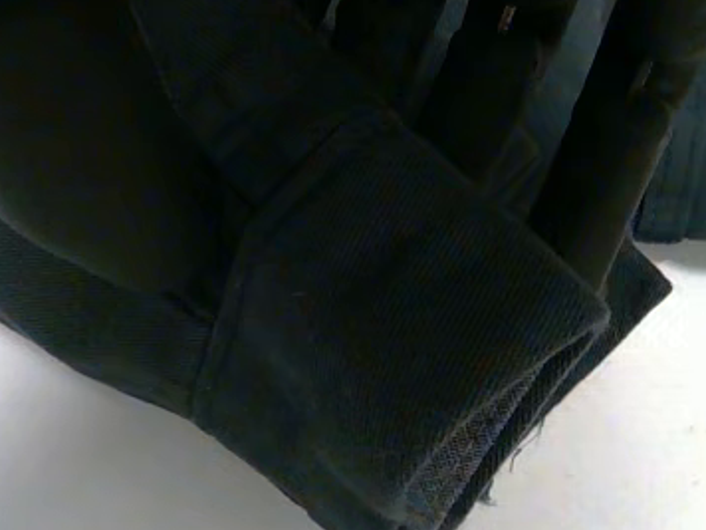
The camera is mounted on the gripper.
- Which has the lower depth value, pixel (665, 374) or pixel (492, 306)?
- Pixel (492, 306).
- Which has the lower depth value, pixel (149, 441) or pixel (213, 82)?
- Pixel (213, 82).
- Which has the lower depth value, pixel (92, 342) or pixel (500, 336)?
- Pixel (500, 336).
- how far is pixel (665, 374) from pixel (149, 441) in real life
- 126 millimetres.
- Is pixel (371, 328) less than 48 millimetres out from the lens? True or false?
- False.
